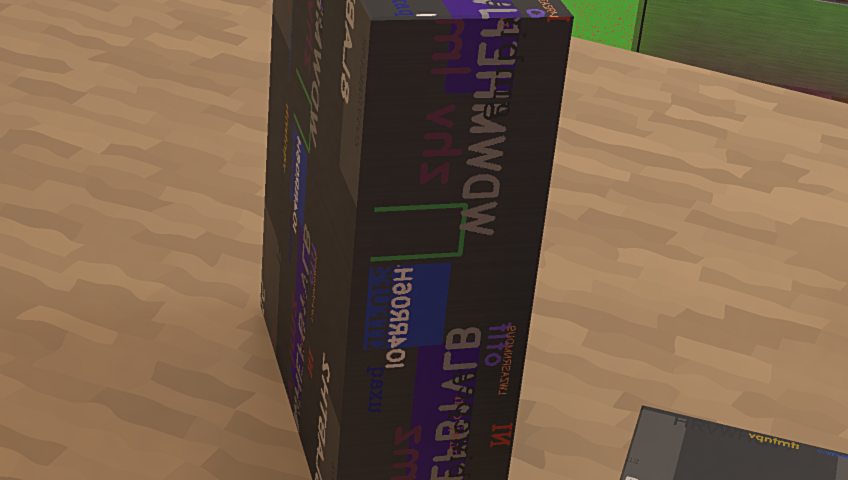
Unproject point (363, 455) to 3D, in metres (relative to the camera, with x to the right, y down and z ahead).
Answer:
(-0.021, 0.074, 0.557)

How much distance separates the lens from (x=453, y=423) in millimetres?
560

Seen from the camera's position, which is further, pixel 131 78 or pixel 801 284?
pixel 131 78

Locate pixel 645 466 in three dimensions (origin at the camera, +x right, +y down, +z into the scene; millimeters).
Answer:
(70, 72, 513)

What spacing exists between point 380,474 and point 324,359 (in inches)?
1.76

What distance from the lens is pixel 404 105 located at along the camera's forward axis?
491 mm

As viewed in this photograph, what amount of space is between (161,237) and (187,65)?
0.189m

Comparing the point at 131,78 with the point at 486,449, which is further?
the point at 131,78

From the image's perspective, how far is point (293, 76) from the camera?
0.598m

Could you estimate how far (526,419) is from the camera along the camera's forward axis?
25.60 inches

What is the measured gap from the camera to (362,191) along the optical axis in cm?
50.3

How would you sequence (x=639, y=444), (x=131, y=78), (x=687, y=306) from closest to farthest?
(x=639, y=444), (x=687, y=306), (x=131, y=78)

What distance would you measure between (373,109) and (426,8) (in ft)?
0.112

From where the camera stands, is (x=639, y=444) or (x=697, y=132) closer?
(x=639, y=444)

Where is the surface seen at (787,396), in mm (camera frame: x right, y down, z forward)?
(153, 66, 680)

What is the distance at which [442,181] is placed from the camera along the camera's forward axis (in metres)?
0.508

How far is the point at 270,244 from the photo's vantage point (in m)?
0.669

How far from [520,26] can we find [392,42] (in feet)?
0.130

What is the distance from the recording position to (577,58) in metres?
0.965

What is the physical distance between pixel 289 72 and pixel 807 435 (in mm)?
255

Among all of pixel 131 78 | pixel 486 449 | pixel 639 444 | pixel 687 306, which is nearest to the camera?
pixel 639 444

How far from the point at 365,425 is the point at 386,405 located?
0.010 metres

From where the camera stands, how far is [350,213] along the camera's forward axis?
0.515 m
